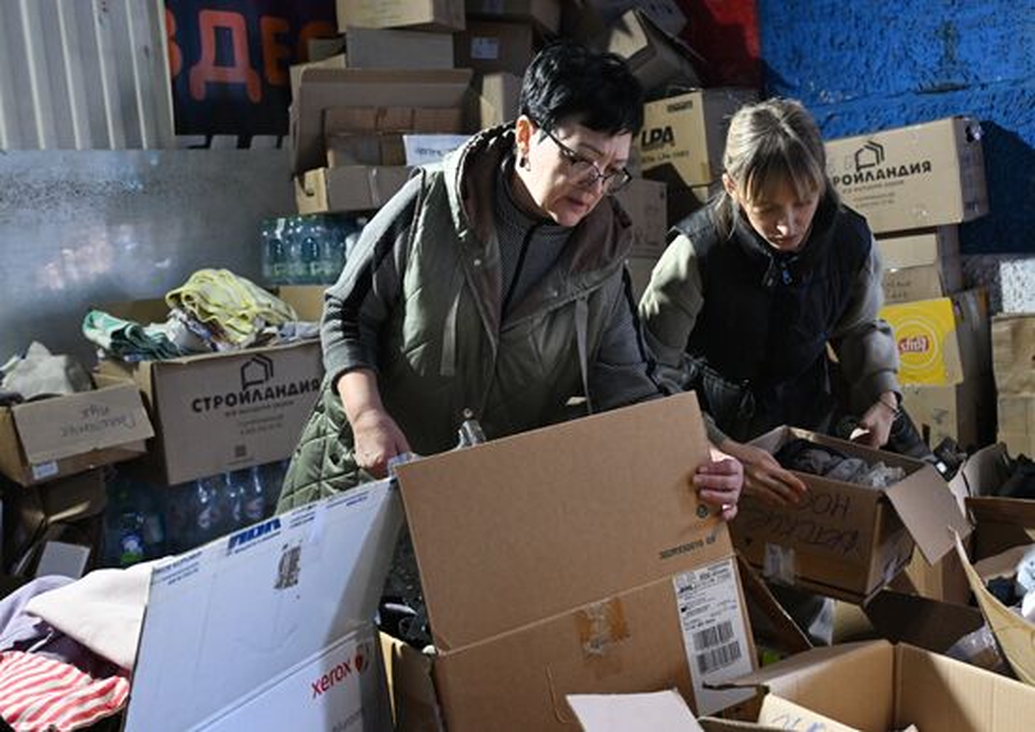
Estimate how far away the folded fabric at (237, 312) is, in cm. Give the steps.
Edges: (165, 296), (294, 319)
Actual span ≈ 39.7 cm
Span in pixels = √((294 − 165)² + (319 − 296)²) = 131 px
Focal length ≈ 980 px
Depth = focal length × actual span ÷ span in pixels = 980 × 39.7 ÷ 131 = 297.0 cm
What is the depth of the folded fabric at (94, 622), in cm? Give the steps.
Edges: (25, 607), (145, 607)
Actual span ≈ 13.0 cm
Span in pixels = 145 − 25 = 120 px
Depth = focal length × actual span ÷ span in pixels = 980 × 13.0 ÷ 120 = 106.2 cm
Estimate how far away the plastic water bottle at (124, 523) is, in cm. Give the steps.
Edges: (124, 480), (124, 566)
Actual span ≈ 24.8 cm
Span in pixels = 566 − 480 = 86 px
Depth = focal length × actual span ÷ span in pixels = 980 × 24.8 ÷ 86 = 282.6 cm
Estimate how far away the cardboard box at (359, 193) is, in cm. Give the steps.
Edges: (294, 185), (409, 178)
Actual span ≈ 37.2 cm
Span in pixels = √((409 − 294)² + (185 − 178)²) = 115 px
Depth = focal length × actual span ÷ span in pixels = 980 × 37.2 ÷ 115 = 317.0 cm
